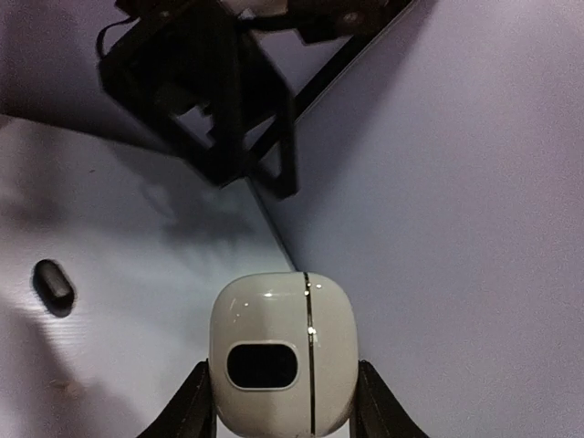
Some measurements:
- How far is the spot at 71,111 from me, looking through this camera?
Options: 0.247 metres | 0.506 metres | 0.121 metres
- 0.506 metres
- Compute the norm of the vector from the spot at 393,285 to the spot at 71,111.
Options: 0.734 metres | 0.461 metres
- 0.734 metres
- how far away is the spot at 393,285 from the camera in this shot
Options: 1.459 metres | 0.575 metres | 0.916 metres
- 0.575 metres
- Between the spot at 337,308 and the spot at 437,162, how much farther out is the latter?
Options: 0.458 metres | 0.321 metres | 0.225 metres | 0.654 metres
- 0.458 metres
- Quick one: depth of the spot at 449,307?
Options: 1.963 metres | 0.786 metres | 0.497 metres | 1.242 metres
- 0.497 metres
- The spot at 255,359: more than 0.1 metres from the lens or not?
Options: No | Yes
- No
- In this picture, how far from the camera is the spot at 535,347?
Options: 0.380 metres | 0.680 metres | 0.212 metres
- 0.380 metres
